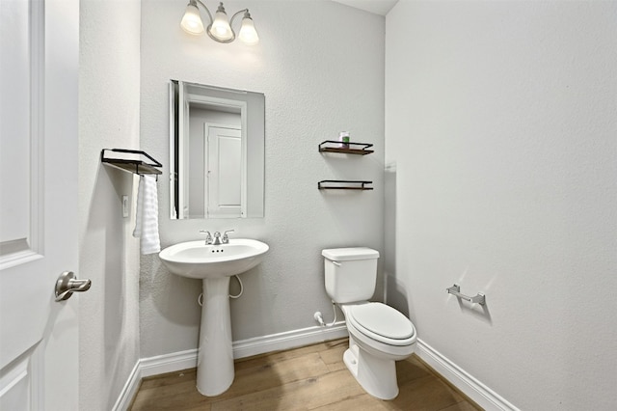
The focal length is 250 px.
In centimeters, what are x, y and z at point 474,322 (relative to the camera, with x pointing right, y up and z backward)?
(92, -65, -136)

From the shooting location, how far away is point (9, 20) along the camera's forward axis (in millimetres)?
438

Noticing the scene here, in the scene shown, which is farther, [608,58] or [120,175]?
[120,175]

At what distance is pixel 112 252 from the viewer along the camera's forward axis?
1164 mm

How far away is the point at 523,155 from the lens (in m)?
1.14

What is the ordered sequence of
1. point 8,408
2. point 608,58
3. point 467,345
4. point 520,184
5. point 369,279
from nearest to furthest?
point 8,408 → point 608,58 → point 520,184 → point 467,345 → point 369,279

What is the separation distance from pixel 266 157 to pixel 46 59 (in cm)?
128

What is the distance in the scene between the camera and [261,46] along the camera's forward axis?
5.74 ft

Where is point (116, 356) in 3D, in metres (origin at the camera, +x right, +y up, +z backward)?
(-0.94, -0.74, -1.20)

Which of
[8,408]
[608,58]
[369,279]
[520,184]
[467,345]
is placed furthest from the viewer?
[369,279]

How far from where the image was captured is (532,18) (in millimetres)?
1104

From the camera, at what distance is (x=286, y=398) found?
4.52ft

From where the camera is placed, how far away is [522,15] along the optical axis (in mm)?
1143

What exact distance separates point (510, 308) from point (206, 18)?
244 cm

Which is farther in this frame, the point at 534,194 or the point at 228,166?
the point at 228,166

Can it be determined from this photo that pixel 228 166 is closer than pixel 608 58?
No

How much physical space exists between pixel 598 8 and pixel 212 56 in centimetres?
189

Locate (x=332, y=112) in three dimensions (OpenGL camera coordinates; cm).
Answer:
(19, 73, -193)

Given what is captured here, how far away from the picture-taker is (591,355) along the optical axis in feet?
3.08

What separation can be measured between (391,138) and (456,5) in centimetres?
87

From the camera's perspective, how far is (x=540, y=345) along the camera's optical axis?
1082mm

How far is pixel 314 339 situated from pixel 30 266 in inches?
70.4

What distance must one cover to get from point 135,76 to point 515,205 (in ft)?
7.06
